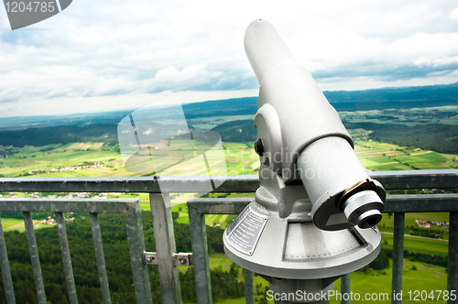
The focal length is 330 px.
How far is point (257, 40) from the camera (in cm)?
93.1
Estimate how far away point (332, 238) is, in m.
0.745
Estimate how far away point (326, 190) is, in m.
0.652
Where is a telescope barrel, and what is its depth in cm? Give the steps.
Location: (307, 136)
Edges: (248, 27), (360, 226)
Size in the image = √((360 - 248)² + (226 - 27)²) = 228 px
Real size ≈ 49.9 cm
Depth = focal length · real size / size in the image = 330 · 49.9 / 228 = 72.2 cm
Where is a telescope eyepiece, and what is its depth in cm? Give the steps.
Location: (364, 209)
Edges: (343, 213), (382, 204)
Size in the image = √((382 - 343)² + (213 - 204)²) = 40 px
Real size ≈ 7.5 cm
Depth = focal length · real size / size in the image = 330 · 7.5 / 40 = 61.9 cm
